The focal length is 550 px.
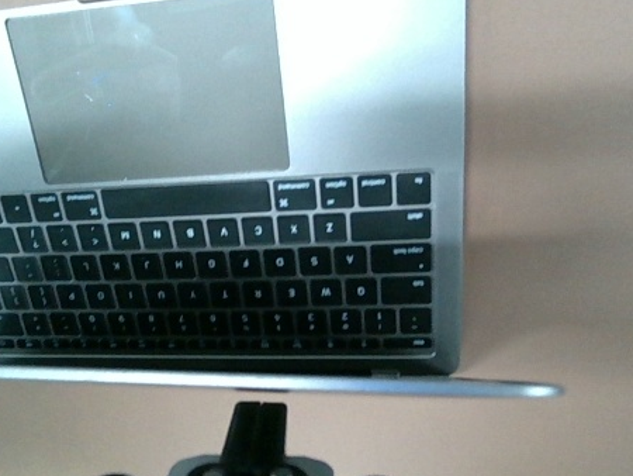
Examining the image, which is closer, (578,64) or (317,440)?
(578,64)

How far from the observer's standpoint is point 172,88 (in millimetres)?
264

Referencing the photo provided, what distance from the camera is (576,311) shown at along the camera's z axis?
0.293 m

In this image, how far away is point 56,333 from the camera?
1.066ft

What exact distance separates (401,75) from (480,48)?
3.8 cm

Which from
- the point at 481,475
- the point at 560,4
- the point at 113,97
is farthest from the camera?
the point at 481,475

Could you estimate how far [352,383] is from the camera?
303mm

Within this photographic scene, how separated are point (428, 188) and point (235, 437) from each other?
0.560 ft

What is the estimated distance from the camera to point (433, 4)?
0.241m

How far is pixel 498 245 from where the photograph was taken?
0.285 m

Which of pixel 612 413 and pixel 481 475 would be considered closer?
pixel 612 413

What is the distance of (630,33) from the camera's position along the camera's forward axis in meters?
0.244

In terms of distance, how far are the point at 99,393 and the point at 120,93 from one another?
0.645 ft

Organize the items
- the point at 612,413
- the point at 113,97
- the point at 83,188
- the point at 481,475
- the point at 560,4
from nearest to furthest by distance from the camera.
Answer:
the point at 560,4 < the point at 113,97 < the point at 83,188 < the point at 612,413 < the point at 481,475

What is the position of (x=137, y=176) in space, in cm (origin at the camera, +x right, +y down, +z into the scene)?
(-9.4, -3.2, 28.3)

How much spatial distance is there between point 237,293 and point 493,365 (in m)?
0.150

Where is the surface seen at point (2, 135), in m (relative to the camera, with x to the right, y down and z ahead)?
(-0.168, -0.054, 0.283)

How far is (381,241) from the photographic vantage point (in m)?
0.284

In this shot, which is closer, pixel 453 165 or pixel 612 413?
pixel 453 165

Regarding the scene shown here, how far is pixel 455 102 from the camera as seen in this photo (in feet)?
0.835

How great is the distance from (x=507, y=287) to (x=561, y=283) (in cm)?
2.8

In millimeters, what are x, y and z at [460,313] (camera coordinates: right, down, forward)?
(77, 40, 295)

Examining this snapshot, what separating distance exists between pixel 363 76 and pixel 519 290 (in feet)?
0.458
